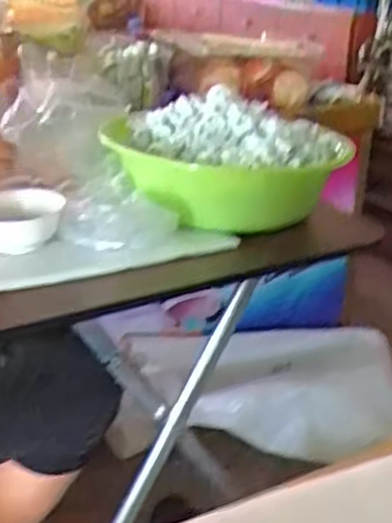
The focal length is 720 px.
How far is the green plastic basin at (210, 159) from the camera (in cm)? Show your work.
Opposite edges: (107, 121), (316, 204)
Real size ≈ 31.8 cm
Apparent size = sqrt((316 - 107)^2 + (204 - 121)^2) = 225 px
Distance from the camera = focal length * real size / apparent size = 720 * 31.8 / 225 = 101.8 cm
